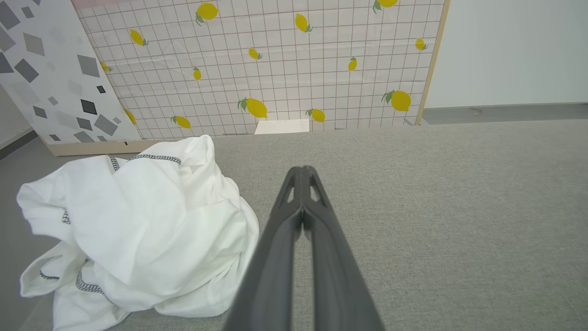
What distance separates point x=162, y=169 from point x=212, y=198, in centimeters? Close to 6.2 cm.
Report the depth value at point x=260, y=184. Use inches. Maybe 12.8 in.
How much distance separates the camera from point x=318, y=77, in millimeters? About 861 mm.
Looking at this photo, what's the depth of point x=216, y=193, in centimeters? Roughly 27.1 cm.
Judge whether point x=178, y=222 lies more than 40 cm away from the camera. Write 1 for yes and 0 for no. 0
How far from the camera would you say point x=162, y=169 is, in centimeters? Somewhere near 24.0 cm.
